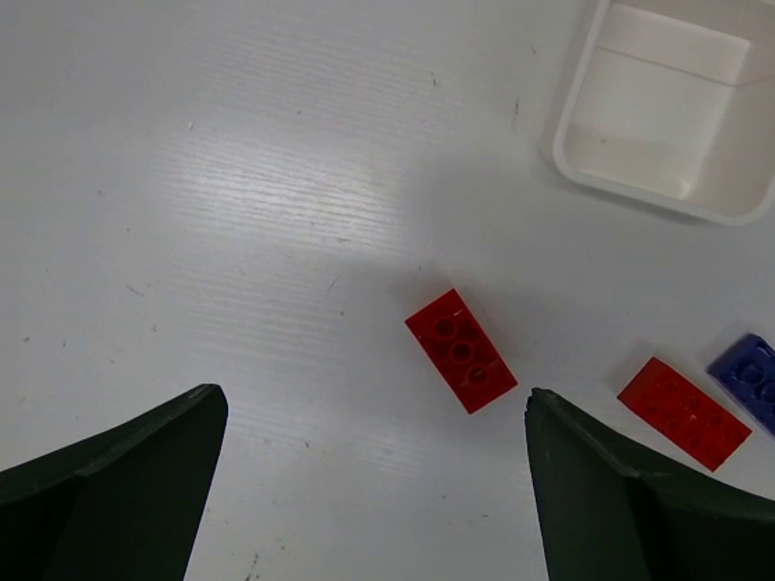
Consider the dark blue brick @ column 752, row 371. Is the red lego @ column 445, row 327 to its right or its left in the image? Left.
So if the arm pushes the gripper 0.2 m forward, do the fingertips end up past the dark blue brick @ column 752, row 371 or not? Yes.
